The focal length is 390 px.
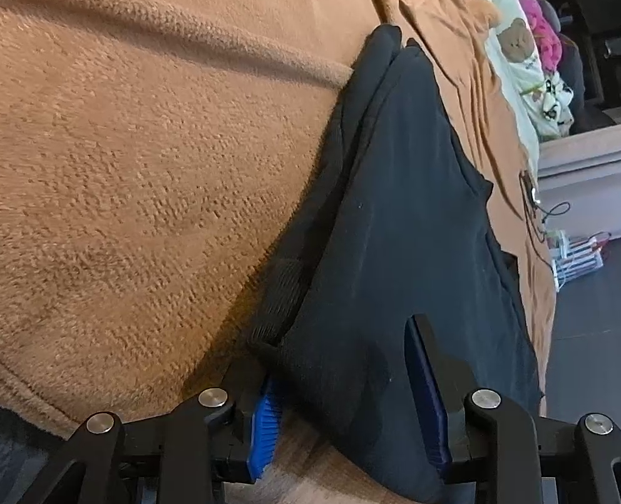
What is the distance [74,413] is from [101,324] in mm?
22

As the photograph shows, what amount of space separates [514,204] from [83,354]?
0.77 m

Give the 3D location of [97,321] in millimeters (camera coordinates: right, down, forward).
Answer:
(-48, 16, 77)

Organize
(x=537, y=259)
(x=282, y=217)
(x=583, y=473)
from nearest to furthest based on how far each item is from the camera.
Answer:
(x=583, y=473), (x=282, y=217), (x=537, y=259)

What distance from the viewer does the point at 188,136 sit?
0.343 feet

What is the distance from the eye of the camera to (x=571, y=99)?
1537mm

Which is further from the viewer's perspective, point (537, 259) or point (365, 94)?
point (537, 259)

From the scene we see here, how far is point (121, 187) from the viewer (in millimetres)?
85

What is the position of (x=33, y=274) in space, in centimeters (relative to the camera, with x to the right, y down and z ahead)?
(-5.8, 0.6, 6.5)

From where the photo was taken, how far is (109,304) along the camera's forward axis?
0.262 feet

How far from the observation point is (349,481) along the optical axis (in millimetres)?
135

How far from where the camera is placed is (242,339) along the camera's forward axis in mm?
108

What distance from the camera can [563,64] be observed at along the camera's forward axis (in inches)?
56.30

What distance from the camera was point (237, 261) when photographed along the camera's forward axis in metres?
0.12

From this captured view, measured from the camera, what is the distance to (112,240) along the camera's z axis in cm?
8.2

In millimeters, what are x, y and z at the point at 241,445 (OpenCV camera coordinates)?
(-15, 40, 72)

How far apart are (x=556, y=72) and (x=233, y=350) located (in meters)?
2.03

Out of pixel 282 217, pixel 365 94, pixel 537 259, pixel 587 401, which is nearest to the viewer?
pixel 282 217

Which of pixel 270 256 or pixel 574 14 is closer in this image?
pixel 270 256

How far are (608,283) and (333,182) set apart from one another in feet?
7.22

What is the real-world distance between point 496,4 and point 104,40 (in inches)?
69.54

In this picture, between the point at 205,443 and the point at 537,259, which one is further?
the point at 537,259

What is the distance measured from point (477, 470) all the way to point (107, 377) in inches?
3.25
